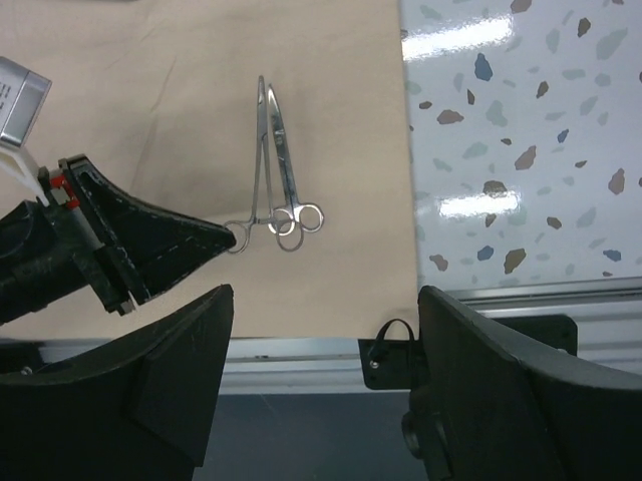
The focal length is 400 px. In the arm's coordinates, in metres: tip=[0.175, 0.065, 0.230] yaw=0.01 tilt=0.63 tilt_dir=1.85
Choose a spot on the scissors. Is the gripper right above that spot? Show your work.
Scissors: pixel (277, 225)
Spot straight below the gripper: (375, 202)
Offset right in the image ≈ -0.093 m
Offset up in the image ≈ -0.025 m
Image right, in the arm's axes = (cos(yaw), sin(yaw)) = (cos(0.01), sin(0.01)) = (1.000, 0.010)
Image up, in the arm's axes = (-sin(yaw), cos(yaw)) = (-0.010, 1.000)
Move = offset right × image right + offset up × image up = -0.093 × (1.000, 0.010) + (-0.025) × (-0.010, 1.000) = (-0.093, -0.026) m
New position = tip + move = (0.175, 0.065) + (-0.093, -0.026) = (0.082, 0.039) m
Distance to move = √((-0.093)² + (-0.026)²) = 0.097 m
Lined up (within 0.02 m)? 0.097 ≥ 0.02, so no
